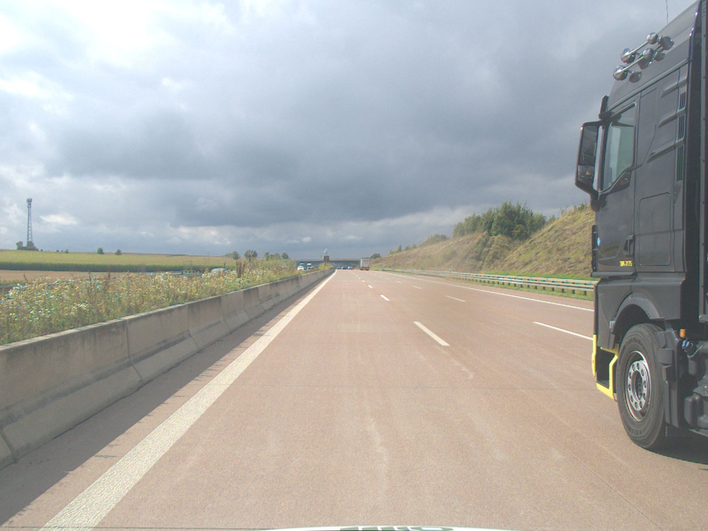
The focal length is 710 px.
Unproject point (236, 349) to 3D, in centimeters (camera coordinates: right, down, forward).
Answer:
(-214, 145, 1300)

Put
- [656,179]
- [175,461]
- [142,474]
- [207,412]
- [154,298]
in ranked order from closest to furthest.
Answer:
[142,474] < [175,461] < [656,179] < [207,412] < [154,298]

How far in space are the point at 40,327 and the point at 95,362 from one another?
87cm

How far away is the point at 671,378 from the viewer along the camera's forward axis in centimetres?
579

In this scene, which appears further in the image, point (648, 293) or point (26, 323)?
point (26, 323)

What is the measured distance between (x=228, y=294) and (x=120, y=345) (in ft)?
27.7

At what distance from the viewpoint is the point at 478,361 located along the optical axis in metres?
11.7

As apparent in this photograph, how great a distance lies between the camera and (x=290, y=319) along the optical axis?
1988cm

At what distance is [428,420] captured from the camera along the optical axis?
23.6 ft

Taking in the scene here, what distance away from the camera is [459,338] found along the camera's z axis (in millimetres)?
15394

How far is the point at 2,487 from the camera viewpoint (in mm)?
4955

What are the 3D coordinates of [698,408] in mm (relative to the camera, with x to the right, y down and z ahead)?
(2583, 1022, 5342)

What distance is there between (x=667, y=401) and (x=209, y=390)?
526 centimetres

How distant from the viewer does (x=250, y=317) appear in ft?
64.1

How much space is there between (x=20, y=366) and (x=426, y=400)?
4356 mm

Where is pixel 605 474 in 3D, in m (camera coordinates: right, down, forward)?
(1.90, 1.50, 5.40)

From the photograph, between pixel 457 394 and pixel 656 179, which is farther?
pixel 457 394

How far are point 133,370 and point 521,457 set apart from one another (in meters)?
5.09

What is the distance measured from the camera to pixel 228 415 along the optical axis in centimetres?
732

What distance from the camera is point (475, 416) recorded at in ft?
24.3

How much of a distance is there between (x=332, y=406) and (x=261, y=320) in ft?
39.7

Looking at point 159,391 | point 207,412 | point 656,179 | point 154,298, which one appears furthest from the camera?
point 154,298
